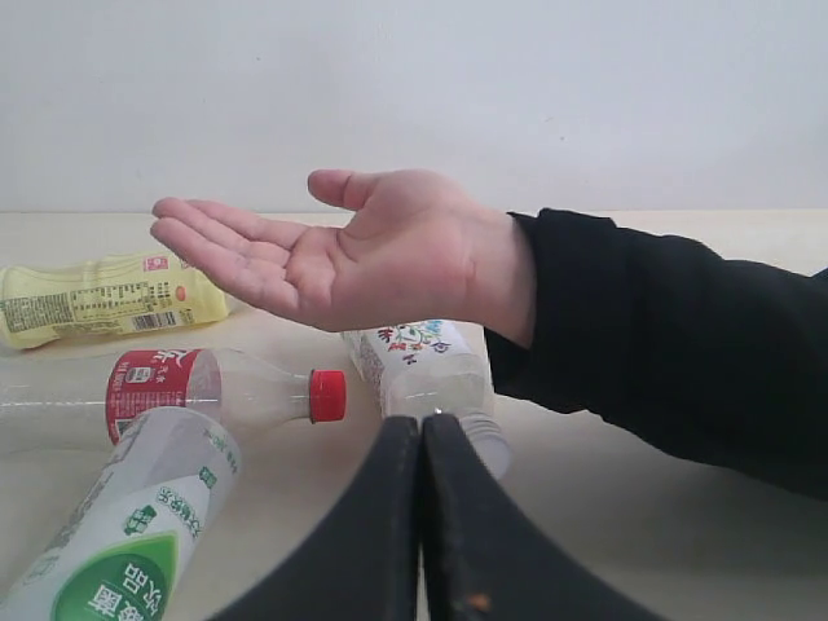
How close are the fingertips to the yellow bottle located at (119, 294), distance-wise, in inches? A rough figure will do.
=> 16 inches
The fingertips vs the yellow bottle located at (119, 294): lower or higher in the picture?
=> lower
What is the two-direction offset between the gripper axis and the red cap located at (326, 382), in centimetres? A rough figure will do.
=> left by 5 centimetres and down by 10 centimetres
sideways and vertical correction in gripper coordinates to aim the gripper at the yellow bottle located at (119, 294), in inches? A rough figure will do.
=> left by 8 inches and down by 4 inches
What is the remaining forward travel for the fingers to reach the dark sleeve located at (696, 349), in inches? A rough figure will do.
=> 5 inches
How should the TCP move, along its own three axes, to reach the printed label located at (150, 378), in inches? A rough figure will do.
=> left by 6 inches, down by 4 inches and forward by 8 inches
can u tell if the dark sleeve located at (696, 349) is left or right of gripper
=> right
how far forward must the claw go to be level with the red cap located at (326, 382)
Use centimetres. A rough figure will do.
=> 22 centimetres
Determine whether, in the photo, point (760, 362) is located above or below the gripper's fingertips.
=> above
